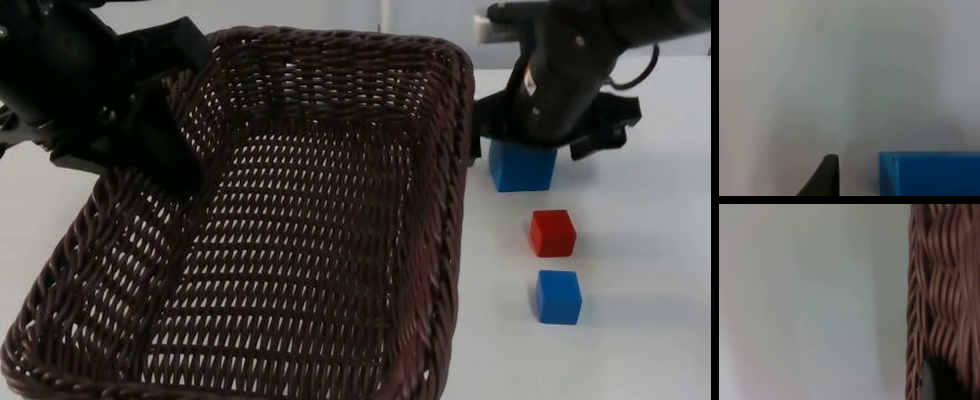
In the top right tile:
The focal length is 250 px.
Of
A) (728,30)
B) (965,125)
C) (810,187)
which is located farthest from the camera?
(728,30)

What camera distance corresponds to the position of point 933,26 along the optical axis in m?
0.162

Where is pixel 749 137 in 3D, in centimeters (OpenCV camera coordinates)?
(-6.1, 2.0, 15.3)

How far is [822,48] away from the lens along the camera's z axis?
163mm

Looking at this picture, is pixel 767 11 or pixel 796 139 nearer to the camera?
pixel 796 139

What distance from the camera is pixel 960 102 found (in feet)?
0.492

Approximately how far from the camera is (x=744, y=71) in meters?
0.161

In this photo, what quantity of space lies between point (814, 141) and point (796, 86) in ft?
0.122

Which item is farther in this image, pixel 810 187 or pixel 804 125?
pixel 804 125

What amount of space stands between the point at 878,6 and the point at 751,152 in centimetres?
12.4

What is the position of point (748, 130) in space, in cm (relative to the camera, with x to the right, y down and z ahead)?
(-6.2, 1.6, 15.4)

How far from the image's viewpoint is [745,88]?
159 mm

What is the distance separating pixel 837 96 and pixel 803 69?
1.10 inches

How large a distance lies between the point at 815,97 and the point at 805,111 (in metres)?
0.010

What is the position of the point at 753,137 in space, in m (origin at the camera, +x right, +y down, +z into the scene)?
(-0.059, 0.020, 0.153)

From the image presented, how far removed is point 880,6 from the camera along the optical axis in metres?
0.168

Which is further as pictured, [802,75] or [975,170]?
[802,75]

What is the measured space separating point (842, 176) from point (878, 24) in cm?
10.0

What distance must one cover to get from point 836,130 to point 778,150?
0.123 feet

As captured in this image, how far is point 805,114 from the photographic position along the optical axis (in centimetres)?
15.5

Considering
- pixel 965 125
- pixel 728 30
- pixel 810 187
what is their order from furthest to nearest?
pixel 728 30 > pixel 965 125 > pixel 810 187

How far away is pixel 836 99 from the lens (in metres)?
0.155

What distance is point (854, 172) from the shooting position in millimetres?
144
